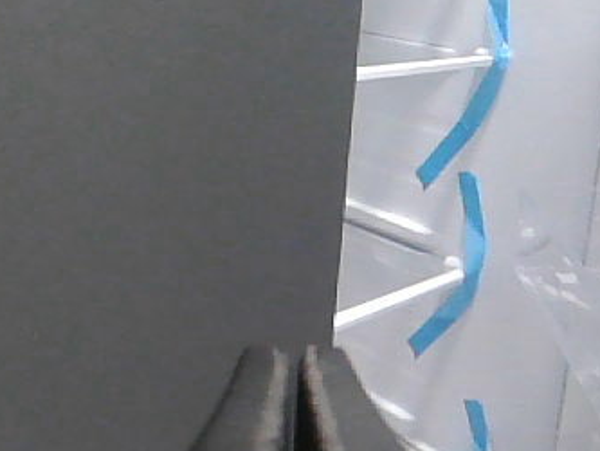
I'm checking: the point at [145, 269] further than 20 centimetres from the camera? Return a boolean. True
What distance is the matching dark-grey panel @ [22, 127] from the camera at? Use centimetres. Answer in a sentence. From the lens, the matching dark-grey panel @ [22, 127] is about 33.3 centimetres away.
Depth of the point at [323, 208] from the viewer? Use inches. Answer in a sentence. The distance between the lens and the point at [323, 208] is 17.2 inches.
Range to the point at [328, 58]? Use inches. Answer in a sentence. Looking through the camera, the point at [328, 58] is about 16.2 inches away.
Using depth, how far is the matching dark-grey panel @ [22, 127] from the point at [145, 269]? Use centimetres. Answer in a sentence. The estimated distance from the point at [145, 269] to the matching dark-grey panel @ [22, 127] is 8.7 centimetres.
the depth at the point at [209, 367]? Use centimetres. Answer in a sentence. Looking through the camera, the point at [209, 367] is about 42.8 centimetres away.
